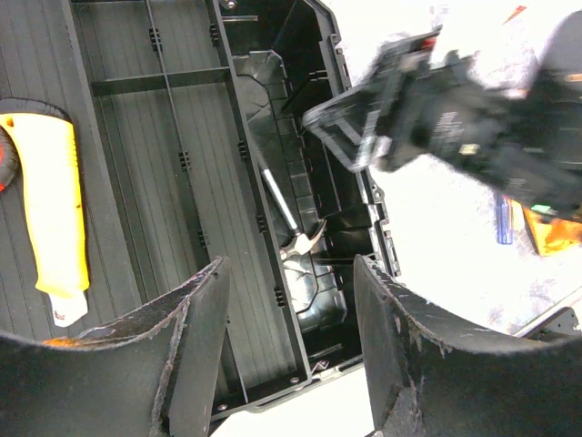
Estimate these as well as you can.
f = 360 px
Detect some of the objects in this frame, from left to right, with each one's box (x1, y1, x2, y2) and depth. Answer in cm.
1. black plastic toolbox: [0, 0, 398, 419], 31.2 cm
2. yellow tool: [0, 97, 89, 326], 21.5 cm

